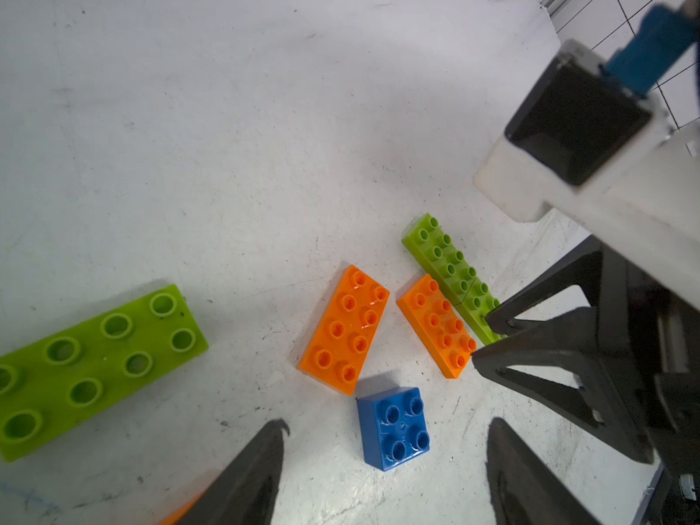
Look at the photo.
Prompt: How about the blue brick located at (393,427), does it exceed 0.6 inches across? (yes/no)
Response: yes

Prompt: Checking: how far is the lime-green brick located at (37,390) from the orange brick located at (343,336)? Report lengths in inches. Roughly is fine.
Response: ~5 inches

